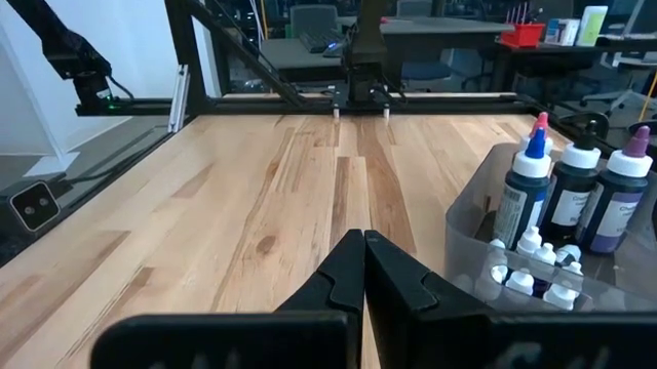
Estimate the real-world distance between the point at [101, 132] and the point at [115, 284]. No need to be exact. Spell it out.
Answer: One hundred thirty-two inches.
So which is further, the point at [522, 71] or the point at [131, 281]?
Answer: The point at [522, 71].
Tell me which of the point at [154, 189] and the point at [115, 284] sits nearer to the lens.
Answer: The point at [115, 284].
